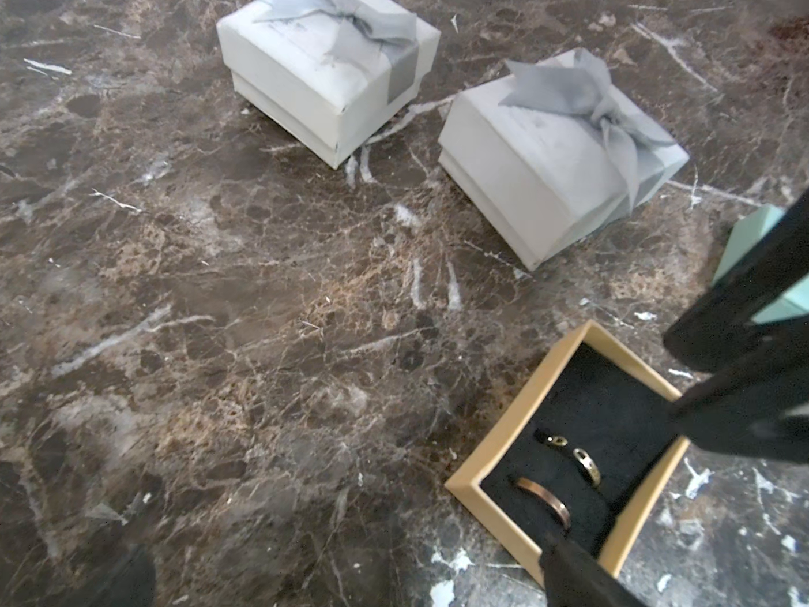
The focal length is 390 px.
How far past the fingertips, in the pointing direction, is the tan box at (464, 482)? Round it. Around 3 cm forward.
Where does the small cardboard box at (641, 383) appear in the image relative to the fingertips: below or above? In the image, the small cardboard box at (641, 383) is above the fingertips.
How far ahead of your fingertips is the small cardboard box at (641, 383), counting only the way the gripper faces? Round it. Something like 6 cm.
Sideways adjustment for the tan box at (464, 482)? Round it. Approximately 4 cm to the right.
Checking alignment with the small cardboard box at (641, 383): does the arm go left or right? Right!
